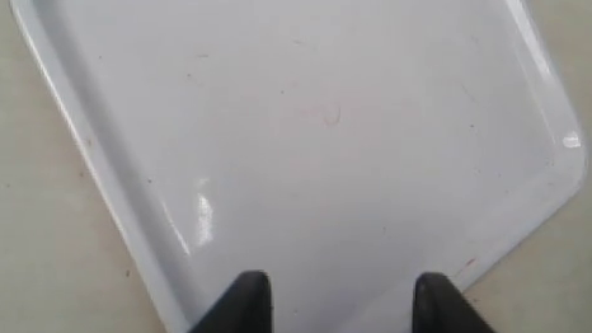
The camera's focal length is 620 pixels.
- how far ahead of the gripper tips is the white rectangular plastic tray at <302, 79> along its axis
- 15.6 centimetres
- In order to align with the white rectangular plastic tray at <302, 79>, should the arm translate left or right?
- left
